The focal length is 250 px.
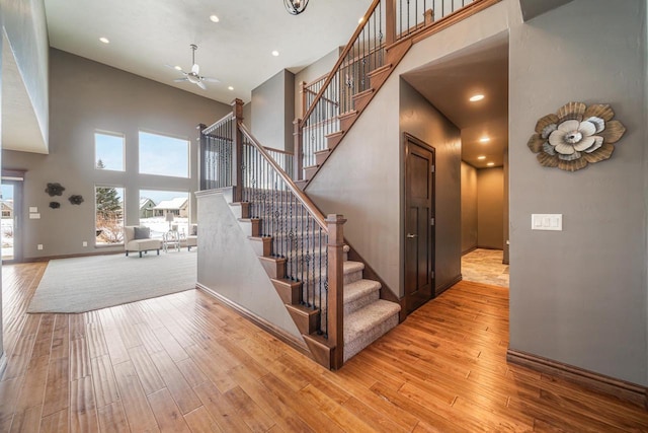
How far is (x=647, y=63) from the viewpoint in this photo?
159cm

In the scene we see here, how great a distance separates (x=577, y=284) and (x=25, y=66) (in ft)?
20.3

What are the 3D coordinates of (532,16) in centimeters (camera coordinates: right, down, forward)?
(169, -162, 202)

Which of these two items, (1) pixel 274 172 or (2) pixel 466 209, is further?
(2) pixel 466 209

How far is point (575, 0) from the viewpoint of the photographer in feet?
6.08

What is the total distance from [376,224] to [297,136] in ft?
6.83

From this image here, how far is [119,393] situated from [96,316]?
1.83m

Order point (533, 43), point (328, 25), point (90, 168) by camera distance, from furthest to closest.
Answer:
1. point (90, 168)
2. point (328, 25)
3. point (533, 43)

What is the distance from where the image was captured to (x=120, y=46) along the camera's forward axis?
667cm

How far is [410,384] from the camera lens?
1.83 metres

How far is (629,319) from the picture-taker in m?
1.70

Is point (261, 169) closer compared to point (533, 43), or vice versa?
point (533, 43)

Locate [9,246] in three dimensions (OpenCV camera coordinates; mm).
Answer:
(-8234, 796, 6488)

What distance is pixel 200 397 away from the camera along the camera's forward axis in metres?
1.70

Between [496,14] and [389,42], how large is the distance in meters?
1.16

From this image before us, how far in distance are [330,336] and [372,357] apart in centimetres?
48

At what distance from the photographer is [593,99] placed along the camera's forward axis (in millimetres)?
1806

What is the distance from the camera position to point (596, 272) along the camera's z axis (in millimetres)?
1796

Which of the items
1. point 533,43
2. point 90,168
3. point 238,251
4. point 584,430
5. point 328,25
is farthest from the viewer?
point 90,168

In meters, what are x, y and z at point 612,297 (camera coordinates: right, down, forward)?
(2.03, 0.57, 1.75)

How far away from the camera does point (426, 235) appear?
351 centimetres

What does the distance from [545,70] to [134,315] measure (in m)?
4.83

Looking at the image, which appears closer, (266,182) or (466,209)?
(266,182)
